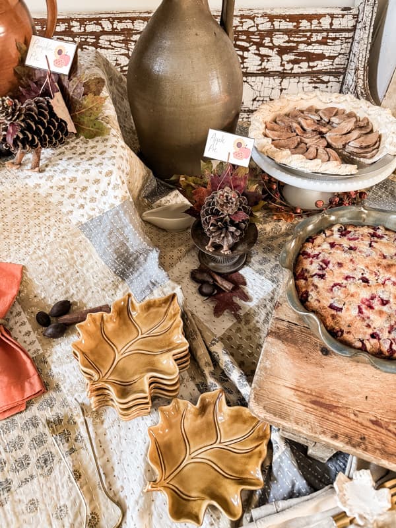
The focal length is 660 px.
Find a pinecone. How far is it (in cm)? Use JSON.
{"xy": [225, 218], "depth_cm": 95.5}
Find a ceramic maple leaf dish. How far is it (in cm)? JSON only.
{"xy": [206, 455], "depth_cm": 80.9}
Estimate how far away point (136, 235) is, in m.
1.03
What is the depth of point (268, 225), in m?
1.11
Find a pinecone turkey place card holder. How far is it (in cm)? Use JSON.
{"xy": [224, 224], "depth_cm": 95.9}
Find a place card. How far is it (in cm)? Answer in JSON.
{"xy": [50, 55], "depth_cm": 93.5}
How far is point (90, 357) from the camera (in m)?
0.86
